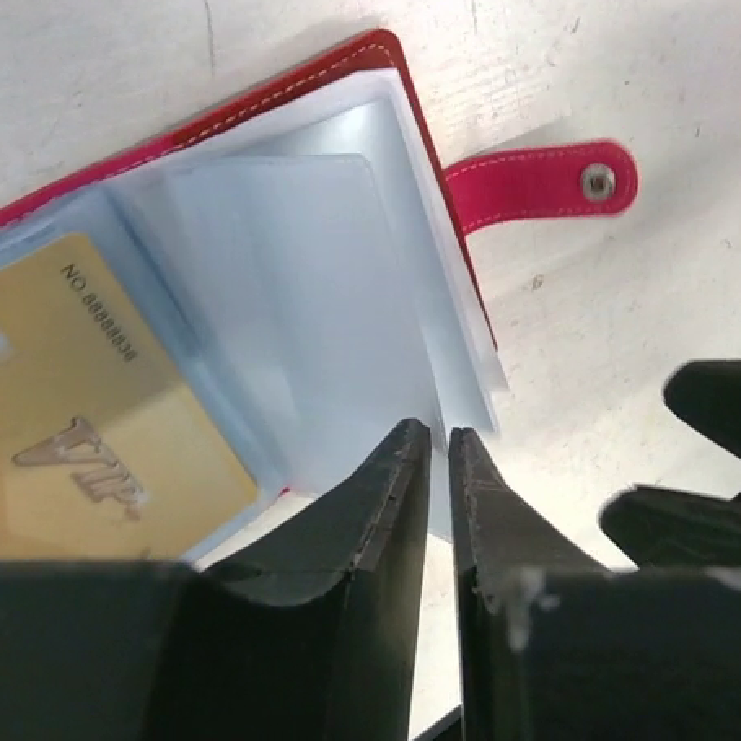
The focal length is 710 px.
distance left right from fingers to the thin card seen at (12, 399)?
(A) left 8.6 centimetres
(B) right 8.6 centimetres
A

